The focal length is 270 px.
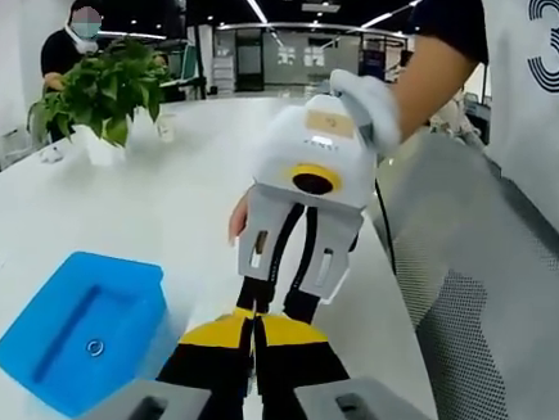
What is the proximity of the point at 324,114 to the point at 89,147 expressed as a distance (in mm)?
715

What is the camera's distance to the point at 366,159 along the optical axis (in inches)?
5.59

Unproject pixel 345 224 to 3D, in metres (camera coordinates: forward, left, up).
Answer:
(0.182, -0.045, -0.010)

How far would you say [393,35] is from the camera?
4907 mm

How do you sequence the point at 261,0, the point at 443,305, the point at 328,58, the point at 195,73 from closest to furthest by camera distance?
the point at 443,305
the point at 195,73
the point at 261,0
the point at 328,58

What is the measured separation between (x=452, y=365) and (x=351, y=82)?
0.888 feet

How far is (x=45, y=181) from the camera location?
524mm

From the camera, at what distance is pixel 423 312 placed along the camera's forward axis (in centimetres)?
27.2

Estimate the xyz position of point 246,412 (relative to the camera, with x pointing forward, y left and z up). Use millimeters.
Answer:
(168, 21, -160)

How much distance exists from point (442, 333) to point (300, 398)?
266 millimetres

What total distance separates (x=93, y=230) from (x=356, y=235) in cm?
39.5

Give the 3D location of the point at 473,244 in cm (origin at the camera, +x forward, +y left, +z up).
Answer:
(25.5, -22.7, -4.3)

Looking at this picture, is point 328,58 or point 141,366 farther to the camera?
point 328,58

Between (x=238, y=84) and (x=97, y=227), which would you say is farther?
(x=238, y=84)

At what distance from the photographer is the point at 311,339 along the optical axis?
9.1 centimetres

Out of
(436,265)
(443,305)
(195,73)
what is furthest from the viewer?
(195,73)

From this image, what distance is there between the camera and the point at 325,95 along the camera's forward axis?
0.149 m

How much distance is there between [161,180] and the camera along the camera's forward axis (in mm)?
536

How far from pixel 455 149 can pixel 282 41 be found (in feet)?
19.084

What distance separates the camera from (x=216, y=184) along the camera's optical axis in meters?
0.522

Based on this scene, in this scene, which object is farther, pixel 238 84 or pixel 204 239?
pixel 238 84

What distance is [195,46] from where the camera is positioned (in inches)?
61.24

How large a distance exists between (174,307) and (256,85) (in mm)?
5823
